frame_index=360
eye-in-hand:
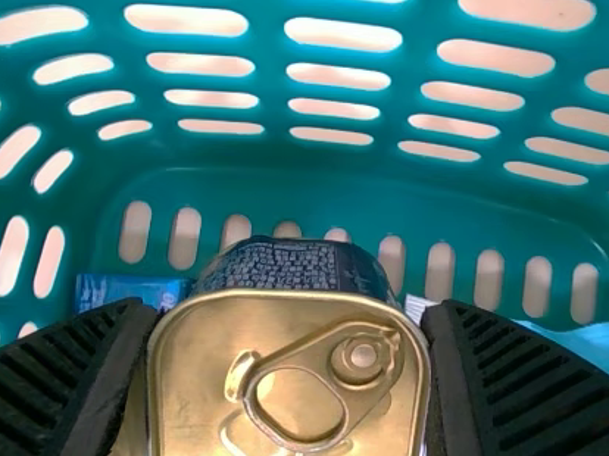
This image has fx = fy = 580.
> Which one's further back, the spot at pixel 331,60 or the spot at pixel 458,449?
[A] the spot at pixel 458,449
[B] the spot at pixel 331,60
[B] the spot at pixel 331,60
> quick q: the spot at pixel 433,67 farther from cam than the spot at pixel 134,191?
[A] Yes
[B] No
[B] No
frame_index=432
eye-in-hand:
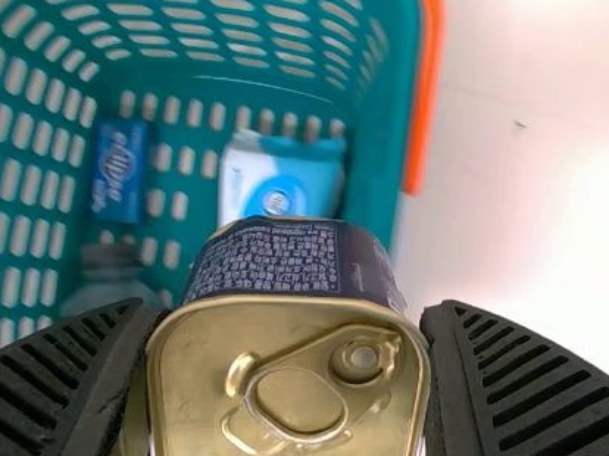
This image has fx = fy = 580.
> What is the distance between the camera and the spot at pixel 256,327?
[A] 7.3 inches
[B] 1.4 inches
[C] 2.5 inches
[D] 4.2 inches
[D] 4.2 inches
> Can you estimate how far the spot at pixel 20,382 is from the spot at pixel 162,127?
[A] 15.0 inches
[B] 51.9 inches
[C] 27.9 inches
[A] 15.0 inches
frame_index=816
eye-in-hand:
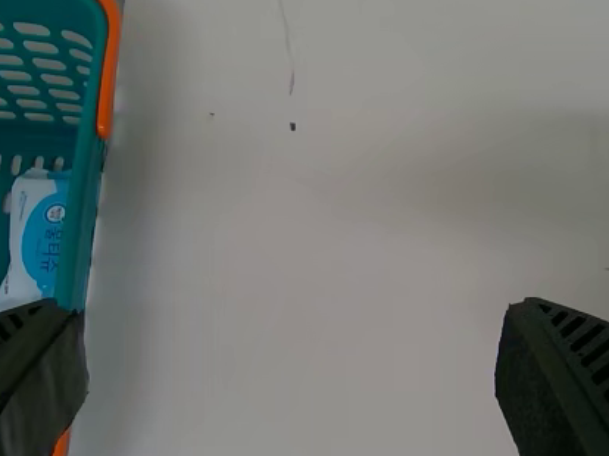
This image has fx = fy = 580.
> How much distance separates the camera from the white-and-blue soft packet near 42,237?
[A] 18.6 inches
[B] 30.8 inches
[A] 18.6 inches
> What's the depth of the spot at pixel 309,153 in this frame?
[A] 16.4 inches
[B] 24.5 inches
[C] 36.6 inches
[A] 16.4 inches
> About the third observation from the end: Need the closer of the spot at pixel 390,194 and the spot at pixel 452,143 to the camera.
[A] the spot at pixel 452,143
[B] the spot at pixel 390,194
[A] the spot at pixel 452,143
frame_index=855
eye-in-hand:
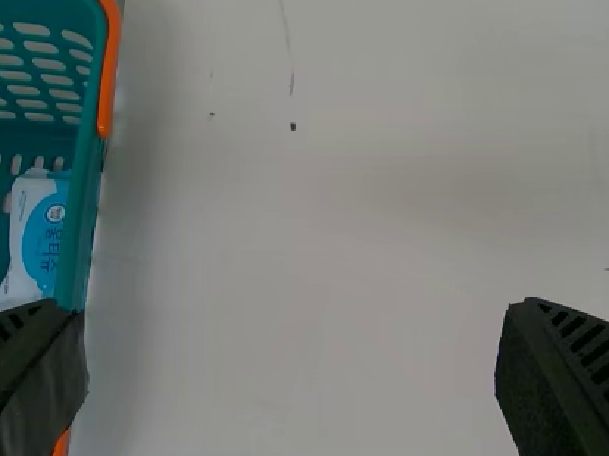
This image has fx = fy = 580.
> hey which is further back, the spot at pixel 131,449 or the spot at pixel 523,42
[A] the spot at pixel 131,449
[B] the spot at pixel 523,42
[B] the spot at pixel 523,42
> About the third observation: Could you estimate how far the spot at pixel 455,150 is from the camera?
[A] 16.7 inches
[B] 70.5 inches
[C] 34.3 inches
[A] 16.7 inches
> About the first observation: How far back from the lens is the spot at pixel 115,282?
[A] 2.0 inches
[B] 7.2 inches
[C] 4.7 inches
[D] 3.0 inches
[B] 7.2 inches
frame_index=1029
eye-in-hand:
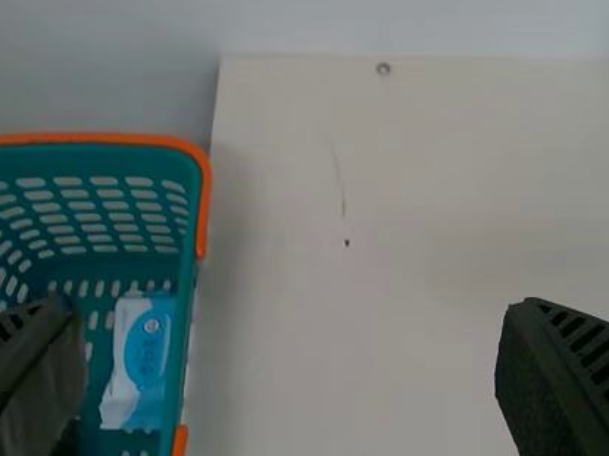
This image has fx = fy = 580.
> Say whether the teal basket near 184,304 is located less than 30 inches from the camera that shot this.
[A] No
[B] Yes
[B] Yes
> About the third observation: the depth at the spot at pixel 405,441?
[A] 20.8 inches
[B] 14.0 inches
[B] 14.0 inches
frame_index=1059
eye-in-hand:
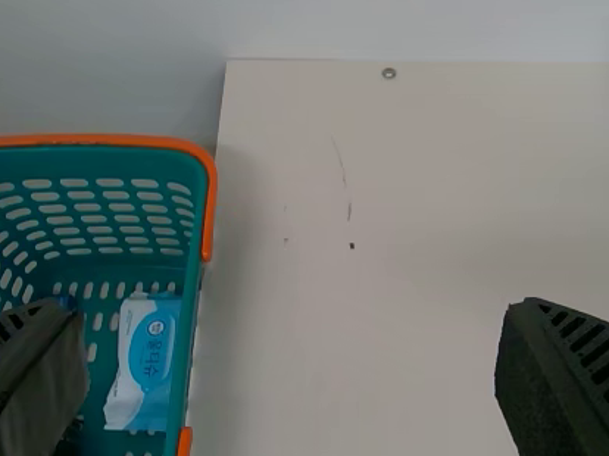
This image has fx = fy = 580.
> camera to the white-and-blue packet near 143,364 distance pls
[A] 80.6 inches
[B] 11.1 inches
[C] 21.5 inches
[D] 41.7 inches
[C] 21.5 inches
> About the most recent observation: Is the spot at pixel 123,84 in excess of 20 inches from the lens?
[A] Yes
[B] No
[A] Yes
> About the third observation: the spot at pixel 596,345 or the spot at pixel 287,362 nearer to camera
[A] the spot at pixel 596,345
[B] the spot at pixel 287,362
[A] the spot at pixel 596,345
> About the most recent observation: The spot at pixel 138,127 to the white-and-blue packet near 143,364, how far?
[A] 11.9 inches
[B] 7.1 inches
[A] 11.9 inches
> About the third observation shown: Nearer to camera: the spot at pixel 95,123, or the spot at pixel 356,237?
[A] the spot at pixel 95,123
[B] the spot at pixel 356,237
[A] the spot at pixel 95,123
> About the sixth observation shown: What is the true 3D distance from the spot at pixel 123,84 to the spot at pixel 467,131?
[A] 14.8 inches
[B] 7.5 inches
[A] 14.8 inches
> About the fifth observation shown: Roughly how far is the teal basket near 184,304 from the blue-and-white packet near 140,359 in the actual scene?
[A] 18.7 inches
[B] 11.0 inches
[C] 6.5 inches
[C] 6.5 inches
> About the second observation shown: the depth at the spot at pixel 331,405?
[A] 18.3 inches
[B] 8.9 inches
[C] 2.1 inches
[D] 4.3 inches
[D] 4.3 inches
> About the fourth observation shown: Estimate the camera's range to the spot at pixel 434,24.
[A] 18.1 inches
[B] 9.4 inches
[A] 18.1 inches
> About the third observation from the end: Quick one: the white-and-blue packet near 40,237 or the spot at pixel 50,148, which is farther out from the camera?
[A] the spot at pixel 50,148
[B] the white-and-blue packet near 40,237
[A] the spot at pixel 50,148
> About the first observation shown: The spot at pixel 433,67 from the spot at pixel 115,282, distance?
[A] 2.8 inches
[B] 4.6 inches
[B] 4.6 inches
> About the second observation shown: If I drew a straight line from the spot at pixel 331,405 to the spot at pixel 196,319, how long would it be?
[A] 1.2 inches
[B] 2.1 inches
[A] 1.2 inches
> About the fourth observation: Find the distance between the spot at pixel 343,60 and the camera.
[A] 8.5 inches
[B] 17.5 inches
[B] 17.5 inches
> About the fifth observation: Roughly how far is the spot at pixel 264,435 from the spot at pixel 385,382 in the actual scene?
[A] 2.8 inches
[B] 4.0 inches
[B] 4.0 inches
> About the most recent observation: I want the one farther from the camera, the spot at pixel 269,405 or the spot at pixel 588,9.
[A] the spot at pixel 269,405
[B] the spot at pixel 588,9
[B] the spot at pixel 588,9
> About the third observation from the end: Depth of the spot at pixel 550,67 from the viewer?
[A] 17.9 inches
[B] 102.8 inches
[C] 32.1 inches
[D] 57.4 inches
[A] 17.9 inches
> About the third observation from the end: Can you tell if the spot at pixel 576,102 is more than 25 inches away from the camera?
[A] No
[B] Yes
[A] No
